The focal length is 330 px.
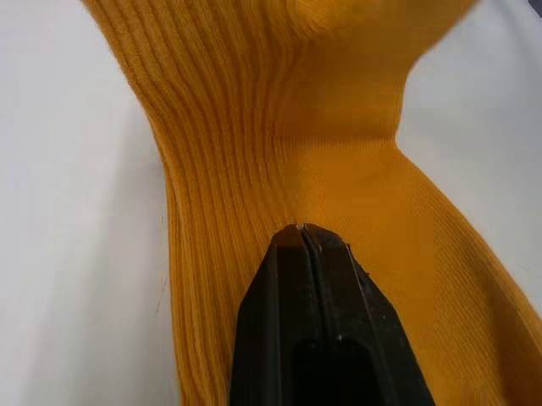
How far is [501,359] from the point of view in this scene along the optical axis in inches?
3.19

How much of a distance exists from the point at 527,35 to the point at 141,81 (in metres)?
0.183

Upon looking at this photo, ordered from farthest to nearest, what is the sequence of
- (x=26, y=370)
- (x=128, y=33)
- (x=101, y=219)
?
(x=101, y=219)
(x=26, y=370)
(x=128, y=33)

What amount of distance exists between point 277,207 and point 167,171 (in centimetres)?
3.6

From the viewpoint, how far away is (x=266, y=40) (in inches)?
3.01

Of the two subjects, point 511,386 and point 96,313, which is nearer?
point 511,386

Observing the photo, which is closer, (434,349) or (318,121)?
(434,349)

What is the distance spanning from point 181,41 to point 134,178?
0.068m

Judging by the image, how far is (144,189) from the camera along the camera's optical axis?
122 millimetres

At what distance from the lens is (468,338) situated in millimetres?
84

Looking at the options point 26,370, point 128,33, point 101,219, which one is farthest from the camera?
point 101,219

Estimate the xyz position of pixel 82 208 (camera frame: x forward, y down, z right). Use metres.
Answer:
(0.123, 0.002, -0.070)

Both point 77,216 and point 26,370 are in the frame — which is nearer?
point 26,370

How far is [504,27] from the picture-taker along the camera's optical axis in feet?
0.538

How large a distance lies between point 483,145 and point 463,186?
25mm

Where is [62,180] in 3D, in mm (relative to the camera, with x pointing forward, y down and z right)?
(132, -9, -83)

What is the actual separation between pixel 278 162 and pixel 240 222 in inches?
0.96

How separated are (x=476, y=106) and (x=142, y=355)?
0.152 meters

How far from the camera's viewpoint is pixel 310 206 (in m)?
0.106

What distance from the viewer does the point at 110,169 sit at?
132 mm

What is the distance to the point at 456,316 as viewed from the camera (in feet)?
0.286

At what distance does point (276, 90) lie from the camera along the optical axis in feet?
0.307

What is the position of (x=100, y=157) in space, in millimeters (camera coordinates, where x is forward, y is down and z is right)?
(136, -18, -70)
